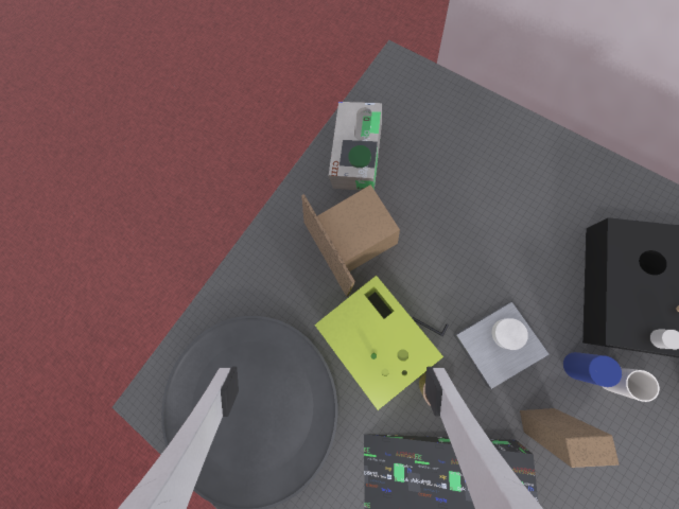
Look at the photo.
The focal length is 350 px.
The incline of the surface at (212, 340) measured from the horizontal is 23 deg.
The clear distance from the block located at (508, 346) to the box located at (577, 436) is 4.7 centimetres.
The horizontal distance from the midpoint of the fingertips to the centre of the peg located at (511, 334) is 19.4 centimetres.
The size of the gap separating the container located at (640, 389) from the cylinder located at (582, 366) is 0.7 centimetres.
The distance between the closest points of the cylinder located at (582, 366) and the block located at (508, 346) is 2.8 centimetres.
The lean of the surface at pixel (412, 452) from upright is 75 deg.
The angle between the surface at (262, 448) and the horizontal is 0 deg.
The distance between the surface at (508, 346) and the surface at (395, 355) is 15.4 centimetres.
